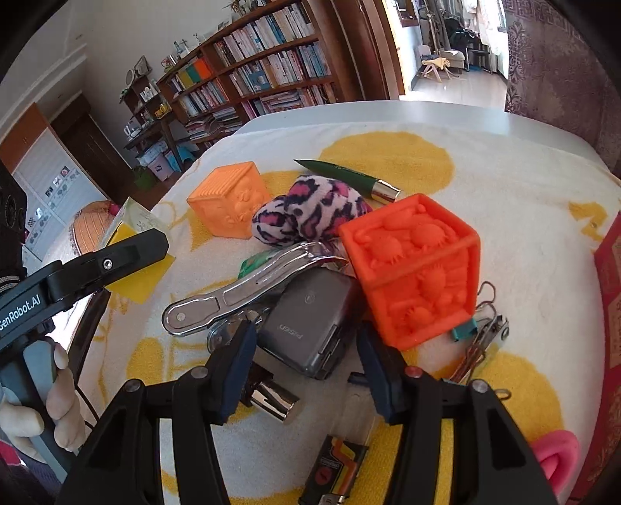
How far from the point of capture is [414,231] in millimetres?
97

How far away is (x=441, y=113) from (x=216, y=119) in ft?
5.995

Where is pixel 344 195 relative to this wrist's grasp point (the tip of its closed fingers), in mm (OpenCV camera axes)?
(22, -79, 11)

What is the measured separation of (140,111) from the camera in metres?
1.835

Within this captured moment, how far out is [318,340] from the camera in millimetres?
106

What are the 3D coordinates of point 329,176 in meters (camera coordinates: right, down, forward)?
(0.023, -0.088, 0.224)

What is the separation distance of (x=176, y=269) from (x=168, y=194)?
228 mm

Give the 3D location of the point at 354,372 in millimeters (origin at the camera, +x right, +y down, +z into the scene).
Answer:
(26, 57, 116)

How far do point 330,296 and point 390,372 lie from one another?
0.052m

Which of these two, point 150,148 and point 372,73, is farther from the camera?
point 150,148

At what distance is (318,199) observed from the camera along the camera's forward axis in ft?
0.450

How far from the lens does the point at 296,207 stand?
0.468 feet

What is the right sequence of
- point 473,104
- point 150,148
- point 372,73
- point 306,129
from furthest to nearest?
1. point 150,148
2. point 473,104
3. point 372,73
4. point 306,129

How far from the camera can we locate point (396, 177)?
20.2 centimetres

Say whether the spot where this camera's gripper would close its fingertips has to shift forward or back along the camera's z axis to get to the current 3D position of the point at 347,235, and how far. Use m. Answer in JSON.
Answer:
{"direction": "back", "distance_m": 0.020}

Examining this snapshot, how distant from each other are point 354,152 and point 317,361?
23.4 centimetres

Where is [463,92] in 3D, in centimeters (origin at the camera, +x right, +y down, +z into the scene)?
(177.4, -195.5, 170.9)

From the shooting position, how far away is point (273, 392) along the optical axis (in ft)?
0.363

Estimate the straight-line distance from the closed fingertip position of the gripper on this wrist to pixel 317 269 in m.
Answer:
0.035

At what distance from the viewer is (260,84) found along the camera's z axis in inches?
45.07

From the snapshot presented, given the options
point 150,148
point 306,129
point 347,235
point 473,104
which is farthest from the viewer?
point 150,148

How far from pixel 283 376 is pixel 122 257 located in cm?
11.2

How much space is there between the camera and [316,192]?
0.137 metres

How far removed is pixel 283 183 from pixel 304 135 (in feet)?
0.425

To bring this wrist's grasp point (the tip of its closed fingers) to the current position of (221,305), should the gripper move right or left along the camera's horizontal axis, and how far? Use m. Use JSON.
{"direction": "left", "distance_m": 0.046}

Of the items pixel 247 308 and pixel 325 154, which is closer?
pixel 247 308
